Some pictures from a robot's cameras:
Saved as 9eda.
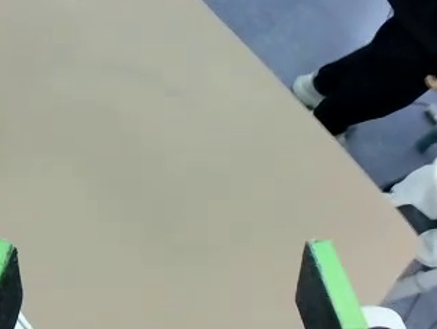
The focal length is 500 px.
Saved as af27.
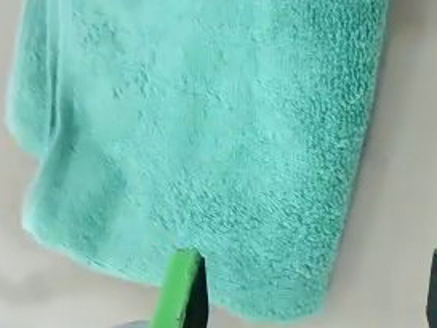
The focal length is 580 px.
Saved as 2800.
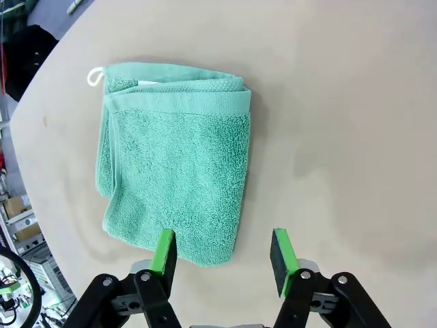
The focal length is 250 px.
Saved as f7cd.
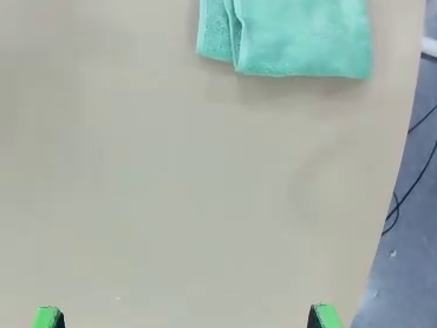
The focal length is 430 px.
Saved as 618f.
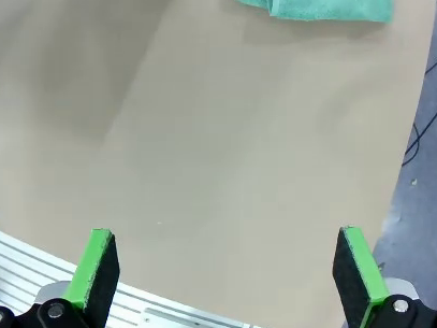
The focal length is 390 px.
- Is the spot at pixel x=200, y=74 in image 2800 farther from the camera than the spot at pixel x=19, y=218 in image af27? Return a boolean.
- False
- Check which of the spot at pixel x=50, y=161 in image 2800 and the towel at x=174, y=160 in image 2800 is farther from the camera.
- The spot at pixel x=50, y=161 in image 2800
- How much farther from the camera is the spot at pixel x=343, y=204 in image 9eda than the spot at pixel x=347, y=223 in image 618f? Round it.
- 41 cm
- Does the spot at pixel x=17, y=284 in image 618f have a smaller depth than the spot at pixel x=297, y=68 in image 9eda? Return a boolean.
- True
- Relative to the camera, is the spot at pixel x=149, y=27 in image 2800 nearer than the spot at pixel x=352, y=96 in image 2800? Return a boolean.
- False
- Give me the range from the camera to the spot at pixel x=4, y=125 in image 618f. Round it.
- 52 cm
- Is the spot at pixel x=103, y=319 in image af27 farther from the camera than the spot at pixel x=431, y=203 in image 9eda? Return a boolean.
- False
